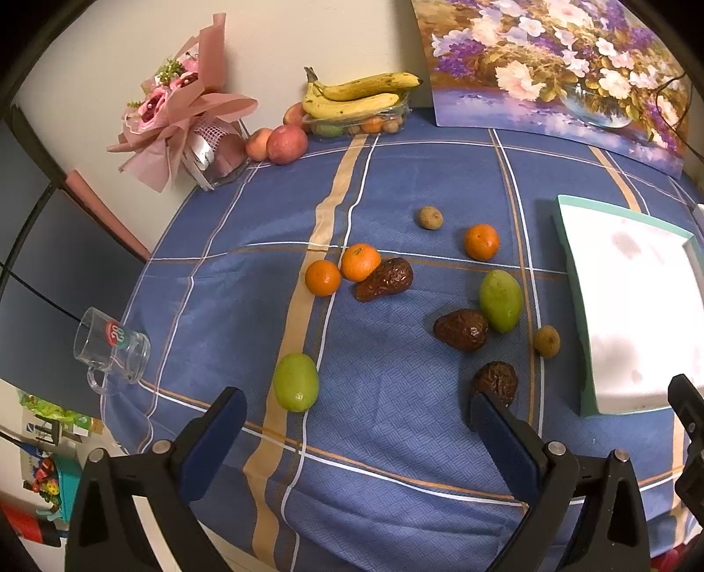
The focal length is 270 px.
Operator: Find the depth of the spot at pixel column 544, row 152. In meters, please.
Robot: around 0.288 m
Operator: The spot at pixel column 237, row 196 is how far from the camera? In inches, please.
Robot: around 16.7 in
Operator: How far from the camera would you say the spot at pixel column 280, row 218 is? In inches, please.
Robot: around 13.8 in
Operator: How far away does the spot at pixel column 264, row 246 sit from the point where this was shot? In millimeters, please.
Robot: around 331 mm
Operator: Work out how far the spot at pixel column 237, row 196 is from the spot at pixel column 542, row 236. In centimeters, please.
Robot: around 47.5 cm
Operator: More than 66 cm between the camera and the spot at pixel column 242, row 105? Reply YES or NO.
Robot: NO
